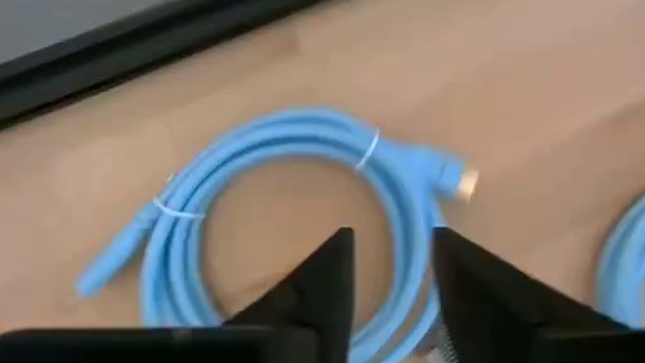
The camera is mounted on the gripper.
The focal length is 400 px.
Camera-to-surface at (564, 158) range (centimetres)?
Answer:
Somewhere near 20.7 cm.
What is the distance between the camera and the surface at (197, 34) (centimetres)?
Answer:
Its depth is about 19.5 cm.
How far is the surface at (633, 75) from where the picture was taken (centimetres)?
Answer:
Close to 20.7 cm.
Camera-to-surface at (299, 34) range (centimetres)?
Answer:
Its depth is about 20.7 cm.
